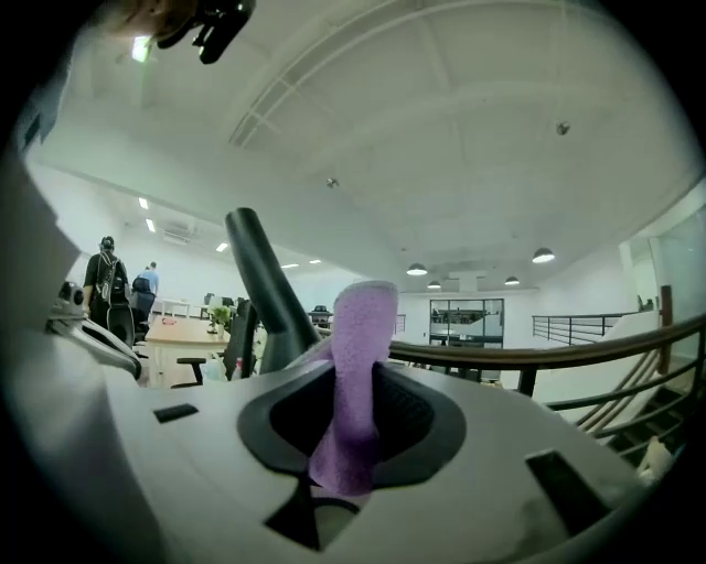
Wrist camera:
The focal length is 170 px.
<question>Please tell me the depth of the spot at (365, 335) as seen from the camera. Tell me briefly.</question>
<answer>Close to 0.10 m.</answer>
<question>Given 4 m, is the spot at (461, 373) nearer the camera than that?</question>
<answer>No</answer>
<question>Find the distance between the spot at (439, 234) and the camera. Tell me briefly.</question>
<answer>Maybe 3.85 m.</answer>
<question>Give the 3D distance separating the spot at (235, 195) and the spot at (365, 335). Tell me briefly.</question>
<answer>roughly 2.93 m</answer>
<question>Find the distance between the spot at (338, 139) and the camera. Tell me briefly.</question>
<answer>2.05 m, roughly.</answer>
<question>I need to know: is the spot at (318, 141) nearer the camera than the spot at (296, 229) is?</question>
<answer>Yes</answer>
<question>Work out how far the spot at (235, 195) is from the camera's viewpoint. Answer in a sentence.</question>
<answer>I'd say 2.02 m.</answer>
